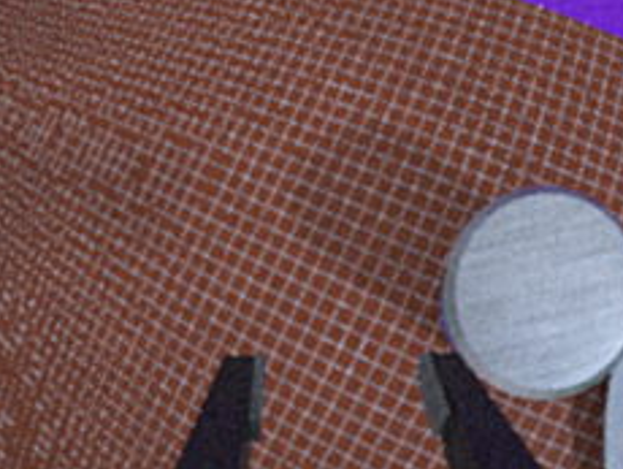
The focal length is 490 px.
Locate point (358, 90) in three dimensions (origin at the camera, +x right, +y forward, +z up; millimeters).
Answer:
(30, 298, 90)

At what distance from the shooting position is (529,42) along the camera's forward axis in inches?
10.84

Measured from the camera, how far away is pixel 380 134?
0.950 feet

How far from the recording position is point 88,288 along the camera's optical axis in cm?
32.2

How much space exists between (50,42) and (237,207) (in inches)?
10.40

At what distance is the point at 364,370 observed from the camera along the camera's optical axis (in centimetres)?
26.7

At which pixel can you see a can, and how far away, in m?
(543, 294), 0.150 m

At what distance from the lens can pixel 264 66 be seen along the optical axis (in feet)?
1.045

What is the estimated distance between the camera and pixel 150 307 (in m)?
0.307

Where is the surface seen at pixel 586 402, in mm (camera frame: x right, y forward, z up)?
(152, 232, -94)

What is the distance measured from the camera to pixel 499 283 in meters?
0.154

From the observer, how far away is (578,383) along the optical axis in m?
0.141
